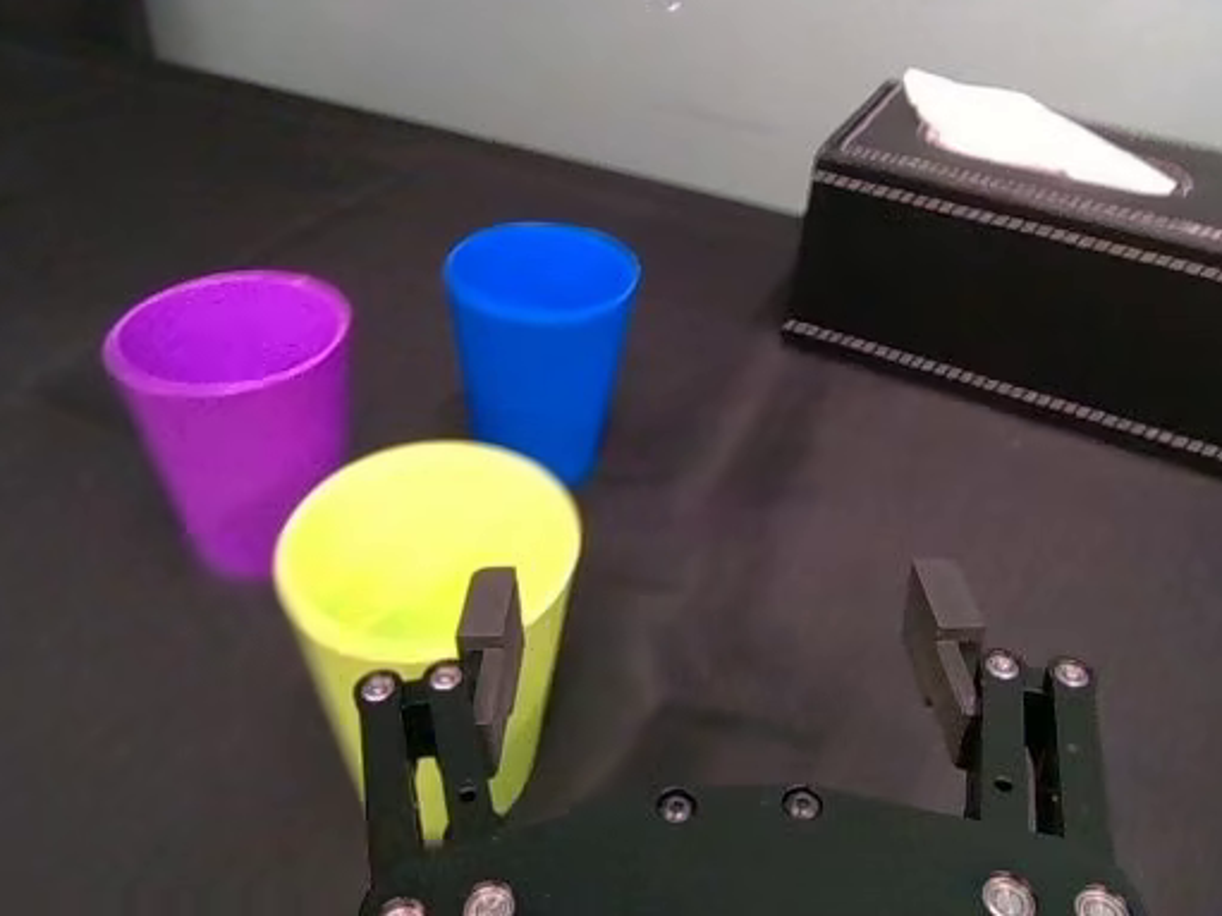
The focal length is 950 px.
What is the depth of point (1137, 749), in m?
0.27
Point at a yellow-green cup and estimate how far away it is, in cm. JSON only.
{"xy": [412, 544], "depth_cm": 23.4}
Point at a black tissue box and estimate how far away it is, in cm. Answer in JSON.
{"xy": [1077, 307], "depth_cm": 37.0}
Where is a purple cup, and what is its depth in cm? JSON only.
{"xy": [230, 395], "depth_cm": 24.1}
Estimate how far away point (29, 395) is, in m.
0.36
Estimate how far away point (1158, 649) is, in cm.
30.3
